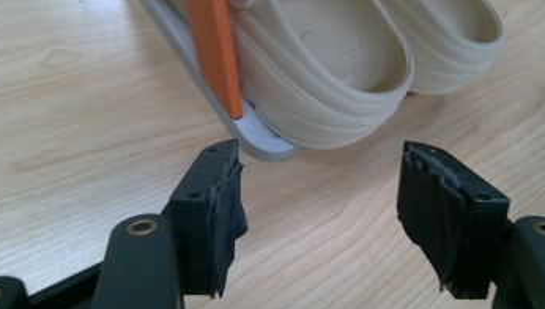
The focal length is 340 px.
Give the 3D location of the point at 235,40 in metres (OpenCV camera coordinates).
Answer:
(-0.020, -0.062, 0.189)

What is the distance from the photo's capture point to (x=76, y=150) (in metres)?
0.18

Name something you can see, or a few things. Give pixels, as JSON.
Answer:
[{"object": "beige slipper", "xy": [331, 74]}]

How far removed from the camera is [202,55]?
7.66 inches

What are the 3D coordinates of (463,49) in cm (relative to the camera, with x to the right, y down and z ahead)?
(12.3, -6.7, 21.6)

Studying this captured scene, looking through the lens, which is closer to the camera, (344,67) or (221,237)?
(221,237)

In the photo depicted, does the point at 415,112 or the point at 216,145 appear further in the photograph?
the point at 415,112

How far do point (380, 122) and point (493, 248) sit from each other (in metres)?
0.12

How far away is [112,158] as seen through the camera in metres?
0.18

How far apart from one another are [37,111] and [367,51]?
18.5 cm

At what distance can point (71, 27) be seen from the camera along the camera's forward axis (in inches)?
8.27

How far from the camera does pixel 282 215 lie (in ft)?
0.64

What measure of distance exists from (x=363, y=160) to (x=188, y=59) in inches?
5.11

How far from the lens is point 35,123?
7.01 inches

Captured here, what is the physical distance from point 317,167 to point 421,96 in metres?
0.12

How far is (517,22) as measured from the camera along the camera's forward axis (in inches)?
15.27

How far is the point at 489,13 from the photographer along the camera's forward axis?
0.791ft

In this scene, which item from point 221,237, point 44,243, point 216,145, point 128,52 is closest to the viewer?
point 221,237
